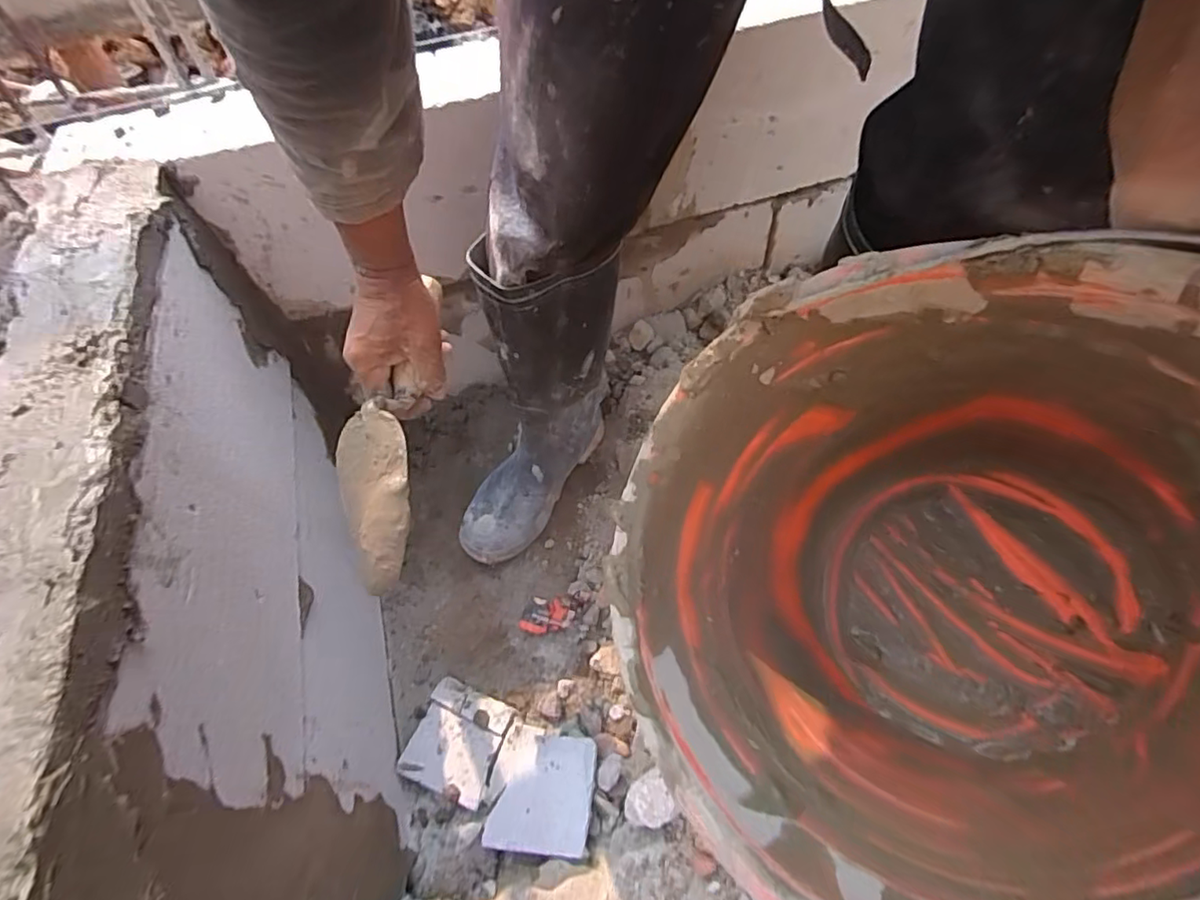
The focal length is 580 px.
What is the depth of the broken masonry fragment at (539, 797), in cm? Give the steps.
Opposite edges: (555, 734), (538, 856)
True span ~ 12.0 cm
Span in pixels = sqrt((555 - 538)**2 + (856 - 734)**2) = 123 px
Distance = focal length * true span / span in pixels = 580 * 12.0 / 123 = 56.6 cm
